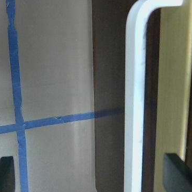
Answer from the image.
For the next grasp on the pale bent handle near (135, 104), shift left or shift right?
right
